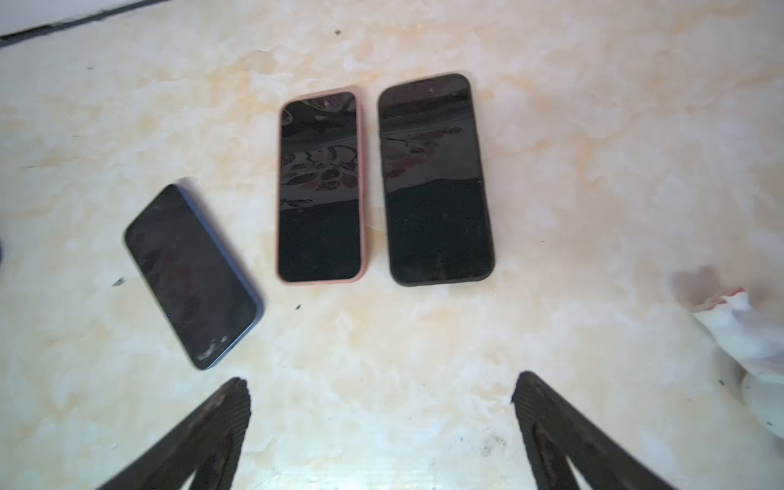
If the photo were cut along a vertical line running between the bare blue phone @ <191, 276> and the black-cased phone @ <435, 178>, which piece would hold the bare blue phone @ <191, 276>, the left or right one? left
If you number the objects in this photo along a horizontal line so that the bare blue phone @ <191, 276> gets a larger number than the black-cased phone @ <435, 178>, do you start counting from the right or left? right
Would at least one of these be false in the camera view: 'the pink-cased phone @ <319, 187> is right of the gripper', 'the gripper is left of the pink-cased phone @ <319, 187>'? yes
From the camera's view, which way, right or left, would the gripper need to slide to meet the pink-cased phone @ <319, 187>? left
